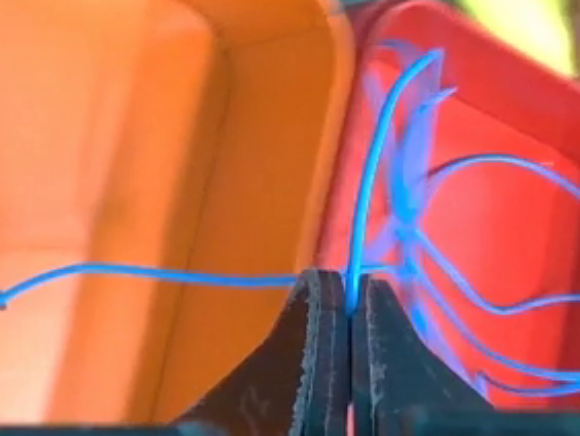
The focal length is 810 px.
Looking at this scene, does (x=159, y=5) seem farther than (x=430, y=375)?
Yes

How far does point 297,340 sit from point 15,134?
0.13 meters

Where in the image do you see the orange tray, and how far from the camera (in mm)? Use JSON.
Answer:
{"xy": [52, 48], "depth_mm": 210}

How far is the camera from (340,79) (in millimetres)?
193

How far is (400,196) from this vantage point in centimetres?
26.7

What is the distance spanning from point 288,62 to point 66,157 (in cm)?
6.2

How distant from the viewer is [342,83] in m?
0.19

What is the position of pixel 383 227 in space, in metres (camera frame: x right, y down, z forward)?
(0.032, 0.003, 0.269)

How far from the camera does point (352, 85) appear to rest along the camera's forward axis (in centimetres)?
19.8

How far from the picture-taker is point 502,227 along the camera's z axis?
0.31 m

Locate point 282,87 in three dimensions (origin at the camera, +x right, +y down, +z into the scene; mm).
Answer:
(-2, -34, 212)

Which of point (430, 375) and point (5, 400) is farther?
point (5, 400)

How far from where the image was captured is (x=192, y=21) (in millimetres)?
231

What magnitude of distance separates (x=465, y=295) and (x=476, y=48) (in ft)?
0.35

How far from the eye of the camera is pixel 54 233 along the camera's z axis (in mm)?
212

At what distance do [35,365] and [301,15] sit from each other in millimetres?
110

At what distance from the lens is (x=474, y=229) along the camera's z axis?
30.4 centimetres

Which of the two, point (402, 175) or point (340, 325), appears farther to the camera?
point (402, 175)
